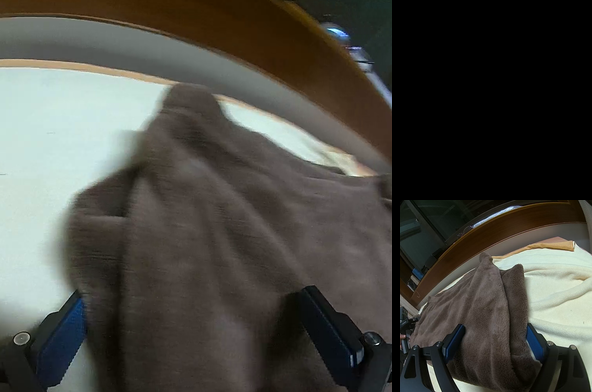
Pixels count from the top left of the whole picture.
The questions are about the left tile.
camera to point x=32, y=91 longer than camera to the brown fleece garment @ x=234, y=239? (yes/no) yes
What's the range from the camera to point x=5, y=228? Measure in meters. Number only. 0.110
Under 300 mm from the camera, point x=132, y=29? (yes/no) yes
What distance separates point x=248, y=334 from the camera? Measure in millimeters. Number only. 104
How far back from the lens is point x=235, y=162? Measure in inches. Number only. 7.0
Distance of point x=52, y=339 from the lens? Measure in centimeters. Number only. 6.6
